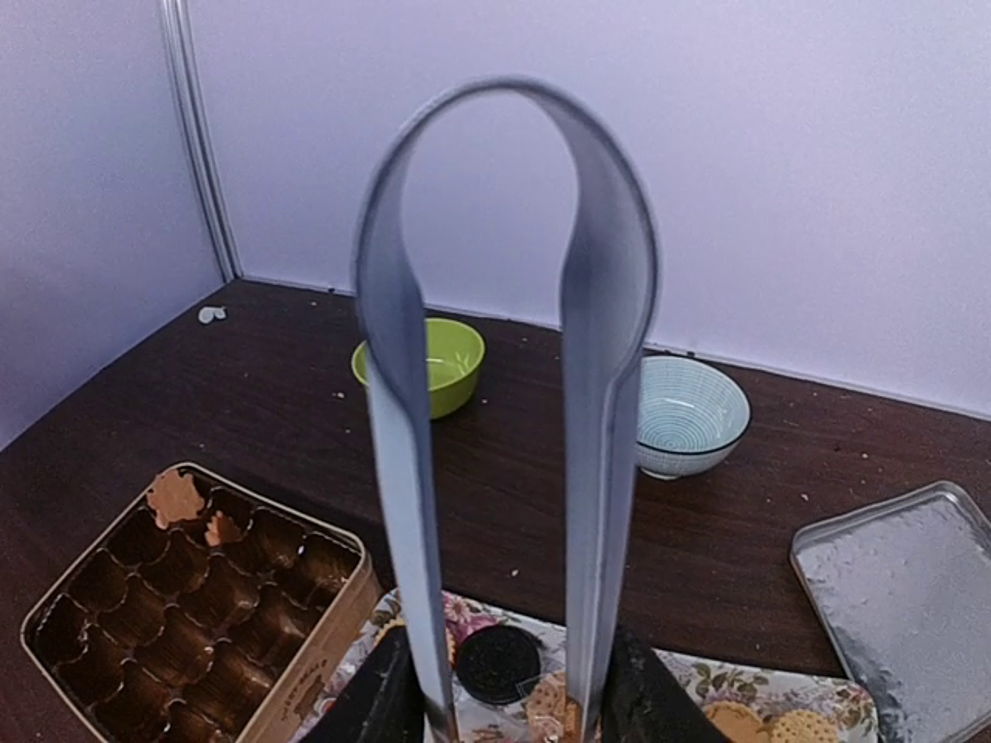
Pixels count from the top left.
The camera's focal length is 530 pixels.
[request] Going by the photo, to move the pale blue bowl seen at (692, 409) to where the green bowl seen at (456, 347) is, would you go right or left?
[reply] Left
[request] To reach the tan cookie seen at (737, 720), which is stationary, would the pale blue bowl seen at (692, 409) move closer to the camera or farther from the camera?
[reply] Closer
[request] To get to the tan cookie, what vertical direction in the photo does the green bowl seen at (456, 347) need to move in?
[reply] Down
